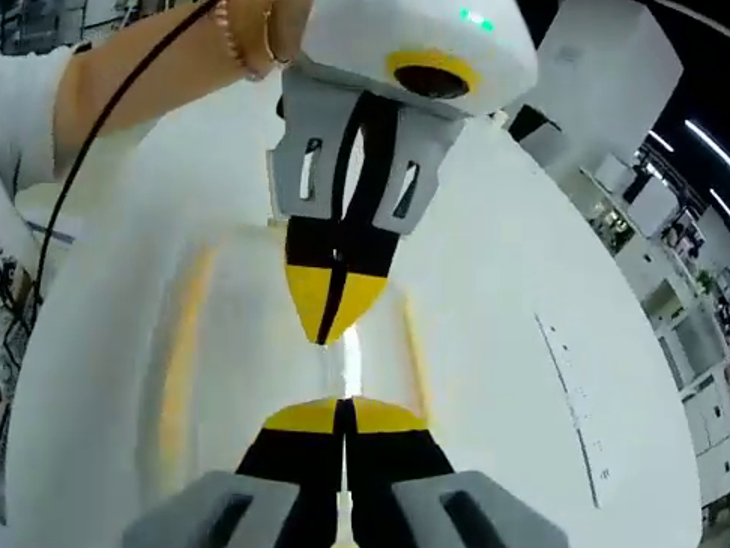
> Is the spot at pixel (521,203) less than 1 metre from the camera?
Yes
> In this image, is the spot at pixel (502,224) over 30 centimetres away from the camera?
Yes
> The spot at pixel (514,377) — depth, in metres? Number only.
0.315
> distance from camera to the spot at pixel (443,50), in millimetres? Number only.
65
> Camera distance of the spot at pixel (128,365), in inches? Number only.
7.0
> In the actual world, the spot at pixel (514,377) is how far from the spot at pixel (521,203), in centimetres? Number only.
51.3
